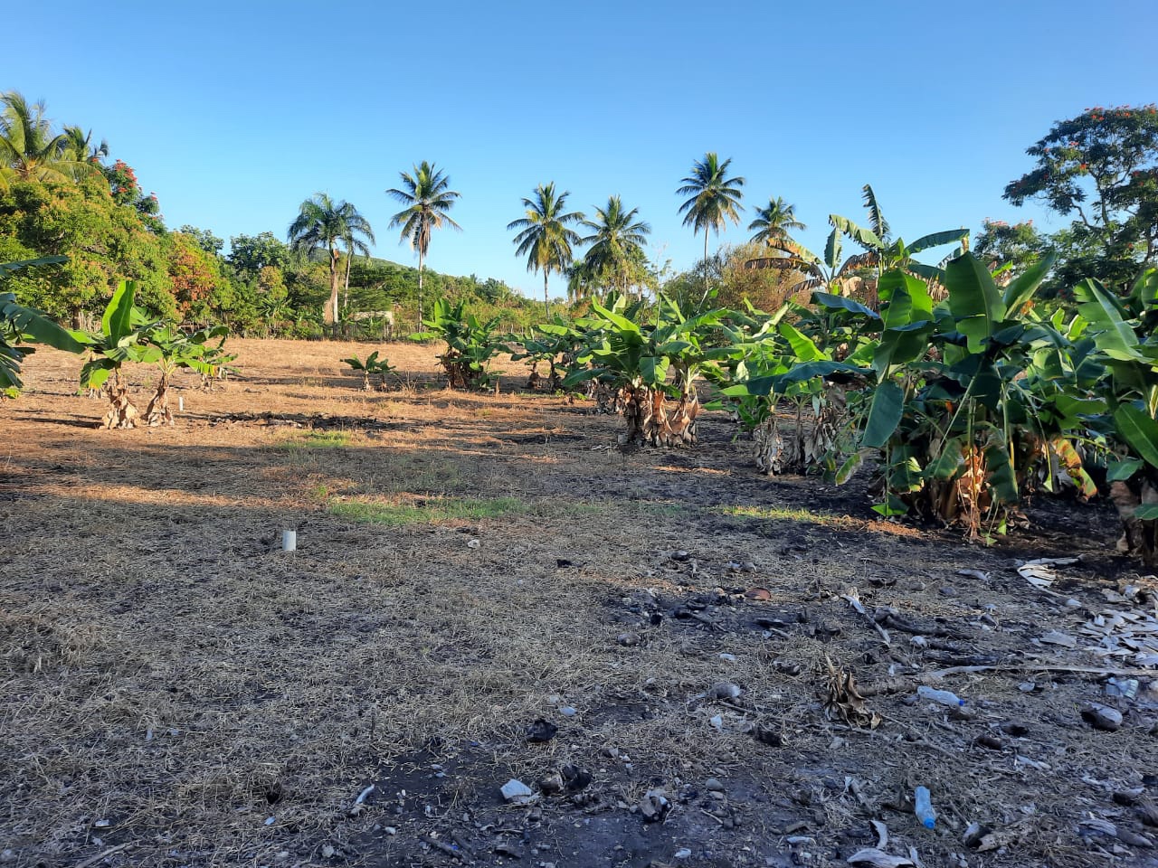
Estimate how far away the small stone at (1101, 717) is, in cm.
289.8
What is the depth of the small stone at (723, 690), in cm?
315.6
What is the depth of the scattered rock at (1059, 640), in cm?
377.9
